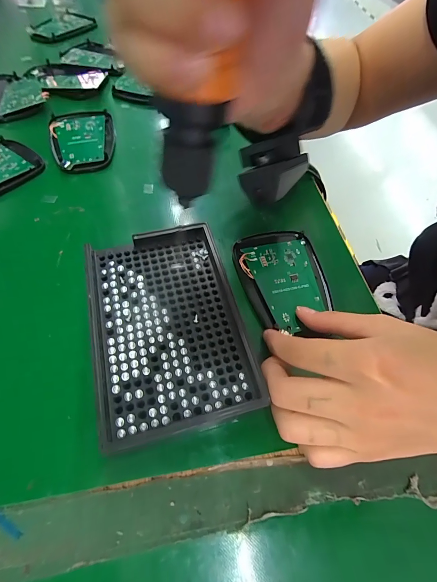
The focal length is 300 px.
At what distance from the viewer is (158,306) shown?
0.652 ft

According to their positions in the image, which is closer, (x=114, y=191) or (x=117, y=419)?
(x=117, y=419)

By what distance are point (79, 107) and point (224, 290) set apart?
28.8 cm

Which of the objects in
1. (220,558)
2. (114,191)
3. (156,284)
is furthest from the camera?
(114,191)

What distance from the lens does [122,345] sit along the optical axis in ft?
0.60

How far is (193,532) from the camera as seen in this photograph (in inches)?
5.84

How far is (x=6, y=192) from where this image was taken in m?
0.26

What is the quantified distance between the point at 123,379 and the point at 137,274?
0.241ft

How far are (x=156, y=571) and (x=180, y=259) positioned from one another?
0.569 ft

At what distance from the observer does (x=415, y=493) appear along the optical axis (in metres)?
0.16

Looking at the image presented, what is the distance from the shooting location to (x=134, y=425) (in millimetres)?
161

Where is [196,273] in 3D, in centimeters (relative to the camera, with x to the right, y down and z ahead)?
(-1.6, -1.3, 21.3)

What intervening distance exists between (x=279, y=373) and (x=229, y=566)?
0.09 meters

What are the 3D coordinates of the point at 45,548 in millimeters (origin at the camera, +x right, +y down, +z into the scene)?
(-83, 123, 143)

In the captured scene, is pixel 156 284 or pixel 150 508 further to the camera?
pixel 156 284

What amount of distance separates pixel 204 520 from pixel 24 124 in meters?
0.40

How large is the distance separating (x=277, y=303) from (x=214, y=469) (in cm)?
11.2

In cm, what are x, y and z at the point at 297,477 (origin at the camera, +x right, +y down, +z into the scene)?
(4.3, 10.2, 16.3)

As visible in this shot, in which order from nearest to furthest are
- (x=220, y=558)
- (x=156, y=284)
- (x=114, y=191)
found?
(x=220, y=558) < (x=156, y=284) < (x=114, y=191)

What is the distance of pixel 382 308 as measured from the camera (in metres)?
0.32

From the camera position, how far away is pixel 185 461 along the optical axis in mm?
168

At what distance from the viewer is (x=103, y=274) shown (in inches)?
8.29

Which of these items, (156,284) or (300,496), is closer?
(300,496)
